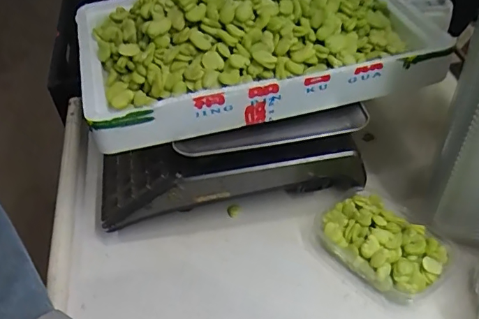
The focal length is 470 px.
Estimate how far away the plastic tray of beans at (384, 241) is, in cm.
56.4
